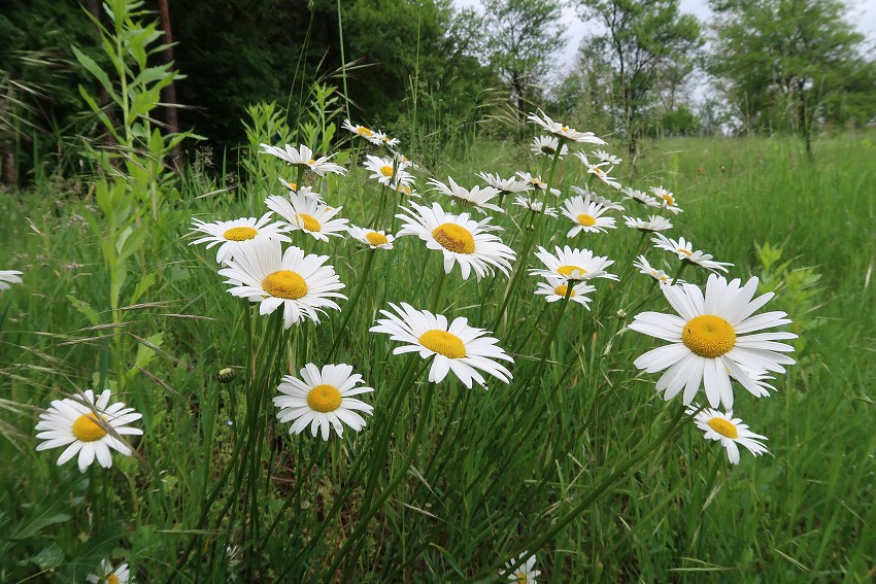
Would the daisy flower near (712, 340) make it through a 3 centimetres-wide passage? Return a boolean.
=> False
Edge to edge, how wide is the yellow disc floret near (708, 336), in centimeters? Just the number.
=> 1.6
